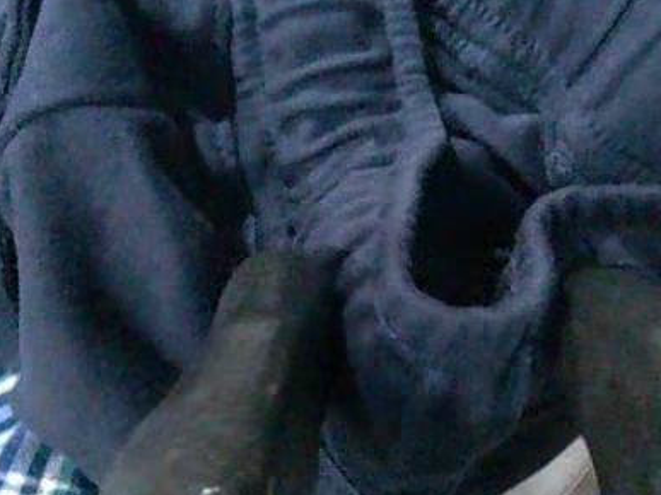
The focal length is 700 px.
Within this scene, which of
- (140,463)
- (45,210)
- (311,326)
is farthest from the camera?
(45,210)

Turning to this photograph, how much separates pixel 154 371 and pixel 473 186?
2.54 inches

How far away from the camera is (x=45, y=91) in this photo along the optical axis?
117 mm

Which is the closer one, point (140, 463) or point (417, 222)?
point (140, 463)

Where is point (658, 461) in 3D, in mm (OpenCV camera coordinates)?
(31, 20, 62)

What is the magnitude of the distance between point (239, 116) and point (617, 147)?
0.226 ft

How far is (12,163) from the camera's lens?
116 millimetres

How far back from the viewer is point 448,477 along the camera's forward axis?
0.096 metres

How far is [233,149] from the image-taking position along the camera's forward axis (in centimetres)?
13.1

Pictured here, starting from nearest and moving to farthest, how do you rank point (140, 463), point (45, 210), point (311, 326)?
point (140, 463) < point (311, 326) < point (45, 210)

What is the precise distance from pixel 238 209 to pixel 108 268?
26mm

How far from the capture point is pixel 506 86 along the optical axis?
0.133 metres

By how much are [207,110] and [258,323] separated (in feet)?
0.217

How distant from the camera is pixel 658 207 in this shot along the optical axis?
93 millimetres

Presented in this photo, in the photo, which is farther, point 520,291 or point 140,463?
point 520,291

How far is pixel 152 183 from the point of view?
11.7 centimetres

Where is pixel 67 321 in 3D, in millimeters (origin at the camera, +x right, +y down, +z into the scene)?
(-42, 12, 116)

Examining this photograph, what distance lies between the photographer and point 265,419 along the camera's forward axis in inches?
2.49

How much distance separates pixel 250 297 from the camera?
85mm

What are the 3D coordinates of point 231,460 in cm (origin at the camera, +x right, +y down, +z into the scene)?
(-0.8, 1.8, 5.9)

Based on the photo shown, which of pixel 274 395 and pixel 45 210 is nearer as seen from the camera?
pixel 274 395

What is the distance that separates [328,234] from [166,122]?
0.036m

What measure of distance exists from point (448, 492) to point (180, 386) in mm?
52
